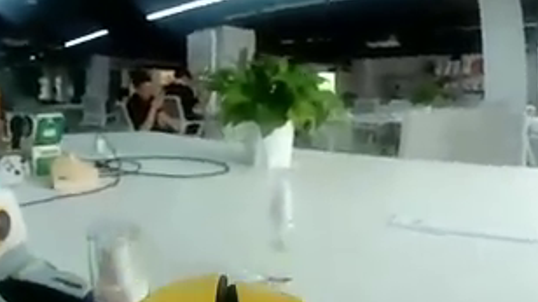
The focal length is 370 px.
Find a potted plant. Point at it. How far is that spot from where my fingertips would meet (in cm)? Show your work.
Where the fingertips would meet: at (271, 254), depth ≈ 12.8 cm
Potted plant: at (275, 95), depth ≈ 95.8 cm
Ahead = object depth - fingertip depth = 95.8 - 12.8 = 83.0 cm
Right of the fingertips ≈ 7.9 cm
Down from the fingertips ≈ -7.7 cm
Straight-line distance = √(ahead² + right² + down²) = √(83.0² + 7.9² + (-7.7)²) = 83.7 cm
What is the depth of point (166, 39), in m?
5.405
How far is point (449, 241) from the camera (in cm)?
42.7
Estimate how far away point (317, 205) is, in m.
0.656
